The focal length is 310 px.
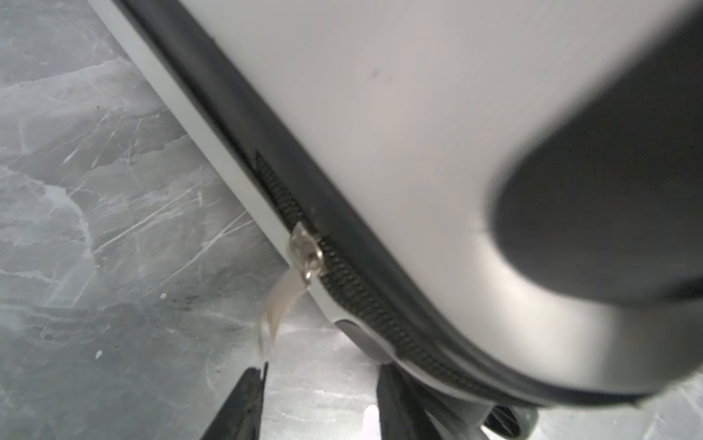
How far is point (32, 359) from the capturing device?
5.92 inches

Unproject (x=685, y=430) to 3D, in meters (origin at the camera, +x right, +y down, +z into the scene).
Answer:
(0.223, 0.131, 0.237)

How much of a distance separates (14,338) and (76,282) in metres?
0.036

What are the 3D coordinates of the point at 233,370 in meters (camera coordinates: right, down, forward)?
(-0.067, 0.079, 0.173)

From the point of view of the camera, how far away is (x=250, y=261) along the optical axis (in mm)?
195

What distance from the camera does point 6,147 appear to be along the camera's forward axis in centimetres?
17.8

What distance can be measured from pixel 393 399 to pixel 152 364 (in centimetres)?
14.4

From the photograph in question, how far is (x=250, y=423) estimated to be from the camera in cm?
7.6

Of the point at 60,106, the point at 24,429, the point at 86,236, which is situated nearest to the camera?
the point at 24,429

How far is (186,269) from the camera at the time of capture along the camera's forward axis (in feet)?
0.601

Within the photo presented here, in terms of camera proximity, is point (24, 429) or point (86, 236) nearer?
point (24, 429)

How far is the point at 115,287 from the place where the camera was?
0.170 m

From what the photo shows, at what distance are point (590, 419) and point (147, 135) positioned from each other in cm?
34.3

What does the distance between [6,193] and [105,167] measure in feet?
0.175

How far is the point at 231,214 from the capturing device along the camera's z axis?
7.93 inches

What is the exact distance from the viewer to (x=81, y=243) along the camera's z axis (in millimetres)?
173

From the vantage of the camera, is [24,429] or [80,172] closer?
[24,429]
